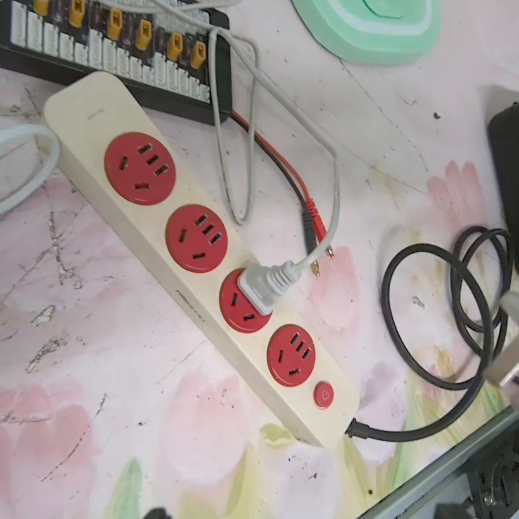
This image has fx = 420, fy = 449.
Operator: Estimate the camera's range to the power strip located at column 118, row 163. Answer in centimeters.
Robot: 22 centimeters or so.
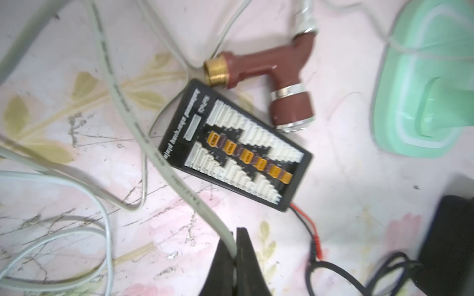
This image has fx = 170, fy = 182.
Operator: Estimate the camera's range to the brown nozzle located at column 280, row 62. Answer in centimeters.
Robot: 14 centimeters or so.
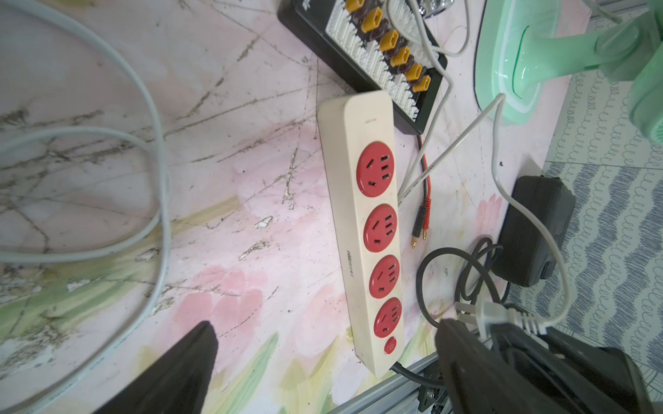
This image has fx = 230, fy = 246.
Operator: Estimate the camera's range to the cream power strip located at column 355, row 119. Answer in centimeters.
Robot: 15 centimeters or so.
